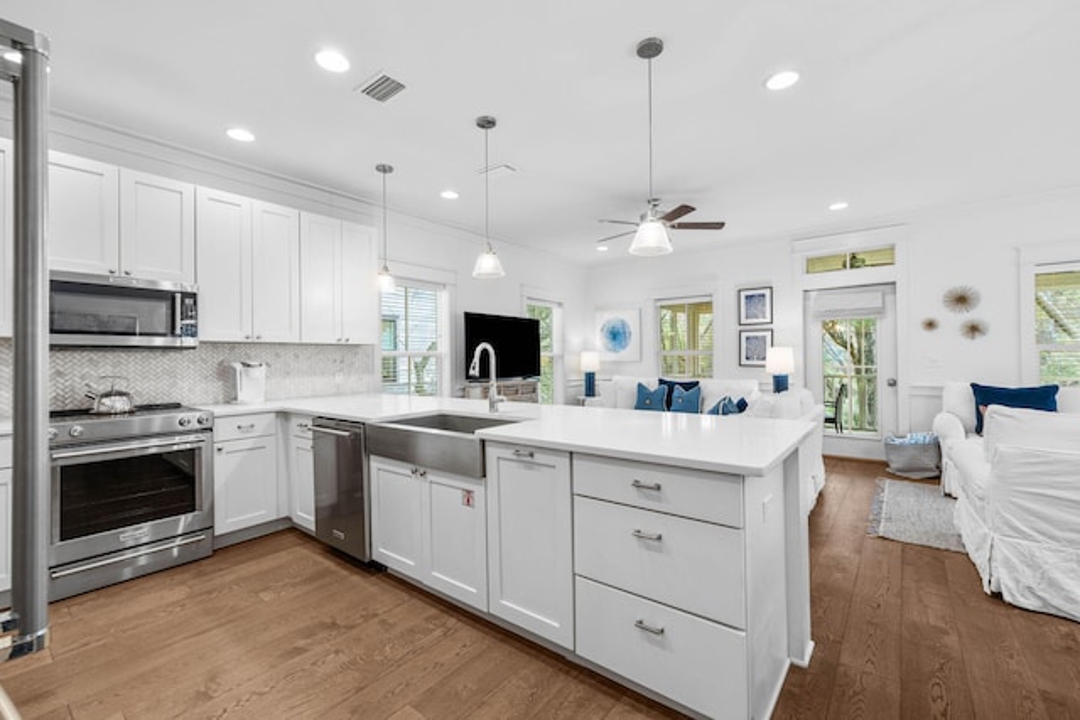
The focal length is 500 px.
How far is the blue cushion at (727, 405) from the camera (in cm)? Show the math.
Edges: (710, 408), (747, 408)
Physical size ≈ 32.4 cm
Size in pixels = 747 − 710 = 37 px
Depth = focal length × physical size ÷ size in pixels = 500 × 32.4 ÷ 37 = 437.8 cm
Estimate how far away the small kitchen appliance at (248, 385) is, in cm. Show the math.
Edges: (248, 361), (248, 404)
Physical size ≈ 30.9 cm
Size in pixels = 404 − 361 = 43 px
Depth = focal length × physical size ÷ size in pixels = 500 × 30.9 ÷ 43 = 359.3 cm
